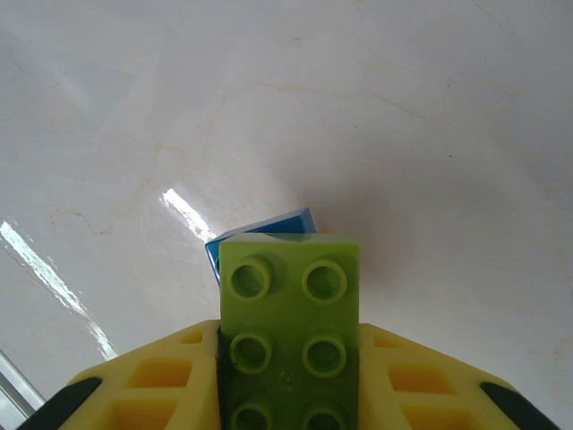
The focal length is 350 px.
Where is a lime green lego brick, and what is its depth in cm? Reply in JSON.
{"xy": [289, 338], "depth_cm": 7.5}
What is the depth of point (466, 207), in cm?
14.3
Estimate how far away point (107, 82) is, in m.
0.166
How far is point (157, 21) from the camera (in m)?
0.156
